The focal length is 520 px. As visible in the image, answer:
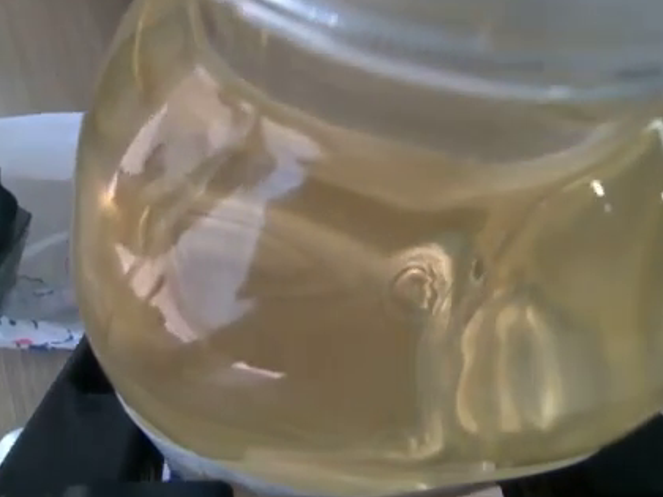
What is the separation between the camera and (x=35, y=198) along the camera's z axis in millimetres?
404

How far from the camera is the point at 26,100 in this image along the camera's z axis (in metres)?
0.520

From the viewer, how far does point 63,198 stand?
421 millimetres

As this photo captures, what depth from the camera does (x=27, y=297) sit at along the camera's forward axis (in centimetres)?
39.2

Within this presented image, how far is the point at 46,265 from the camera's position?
1.388 feet

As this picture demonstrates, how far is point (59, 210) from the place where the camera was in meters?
0.422

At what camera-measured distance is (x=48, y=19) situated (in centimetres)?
59.7

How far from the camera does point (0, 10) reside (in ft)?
1.851

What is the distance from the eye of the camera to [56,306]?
1.273 feet
